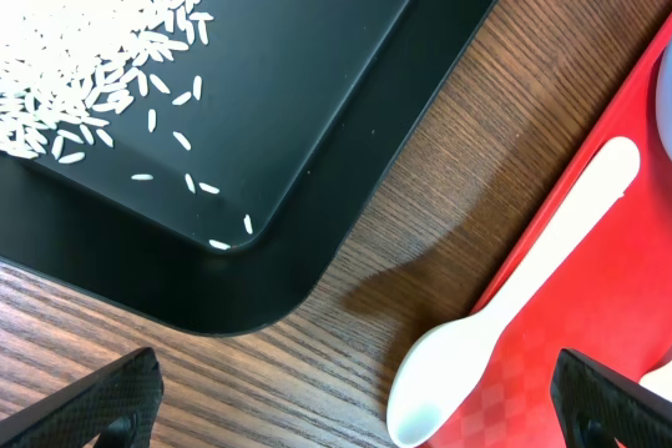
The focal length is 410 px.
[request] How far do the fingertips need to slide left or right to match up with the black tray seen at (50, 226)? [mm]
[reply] left 77 mm
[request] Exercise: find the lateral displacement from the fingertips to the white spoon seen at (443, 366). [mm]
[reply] right 36 mm
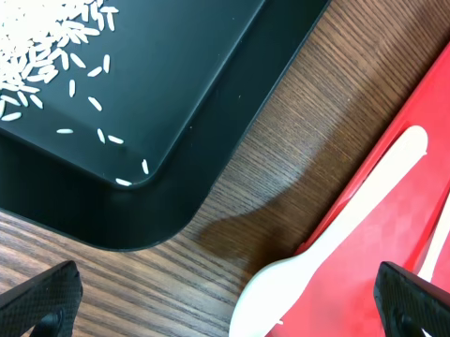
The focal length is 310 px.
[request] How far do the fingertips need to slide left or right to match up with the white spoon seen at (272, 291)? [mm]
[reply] right 21 mm
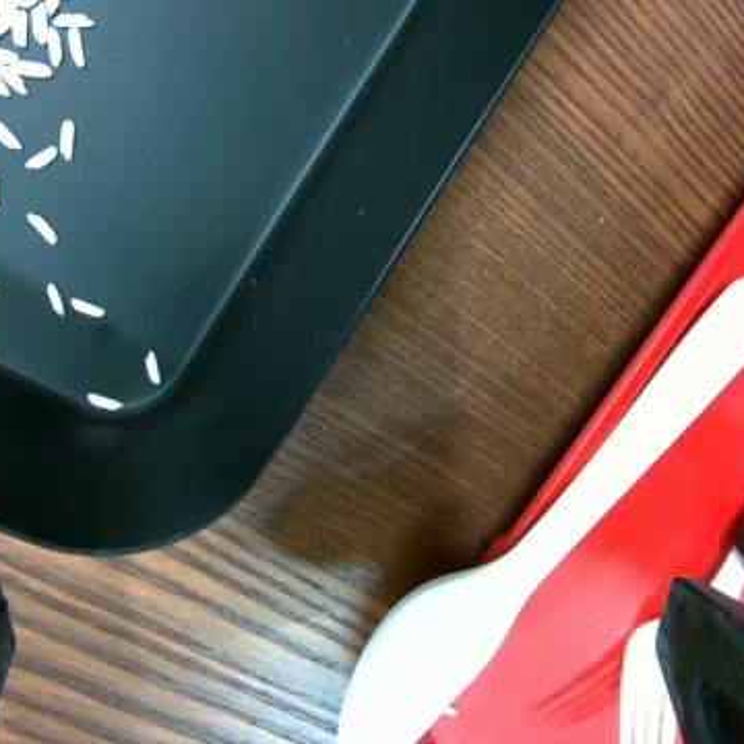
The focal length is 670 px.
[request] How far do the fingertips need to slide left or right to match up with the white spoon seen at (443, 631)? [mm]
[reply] right 23 mm
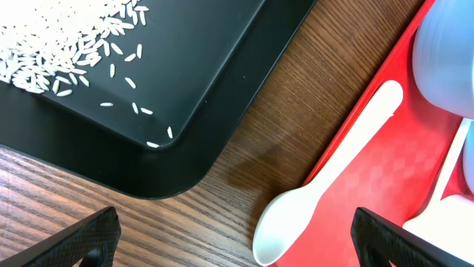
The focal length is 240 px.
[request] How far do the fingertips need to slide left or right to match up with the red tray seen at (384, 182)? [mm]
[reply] right 128 mm
